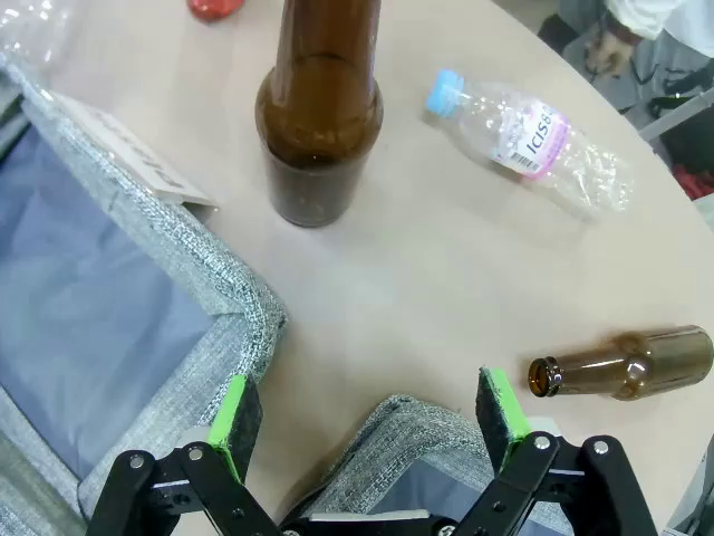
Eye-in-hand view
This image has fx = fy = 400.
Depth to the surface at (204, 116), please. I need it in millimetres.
262 millimetres
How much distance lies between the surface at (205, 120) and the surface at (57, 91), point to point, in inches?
6.0 inches
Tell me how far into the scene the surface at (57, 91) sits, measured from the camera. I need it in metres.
0.246 metres
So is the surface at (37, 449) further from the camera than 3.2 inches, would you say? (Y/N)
Y
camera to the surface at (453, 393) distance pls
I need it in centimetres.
26.2 centimetres
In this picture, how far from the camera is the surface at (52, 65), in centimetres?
24.8 centimetres
